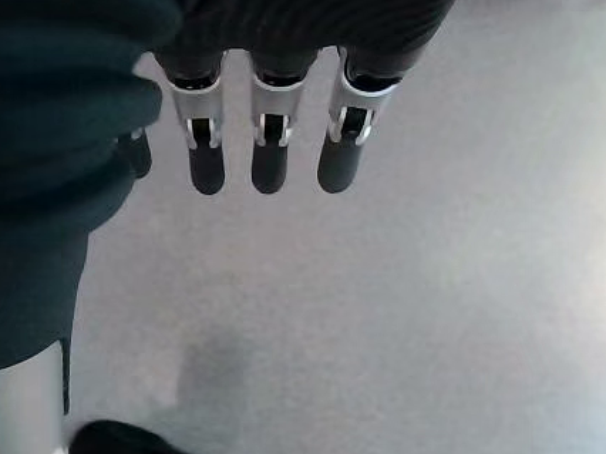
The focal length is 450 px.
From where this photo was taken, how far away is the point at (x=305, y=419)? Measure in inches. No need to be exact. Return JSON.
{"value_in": 22}
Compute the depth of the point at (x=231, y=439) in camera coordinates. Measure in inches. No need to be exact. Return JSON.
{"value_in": 21}
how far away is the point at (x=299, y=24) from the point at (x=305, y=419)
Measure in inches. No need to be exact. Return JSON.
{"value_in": 22}
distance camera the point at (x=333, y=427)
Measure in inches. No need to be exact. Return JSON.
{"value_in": 22}
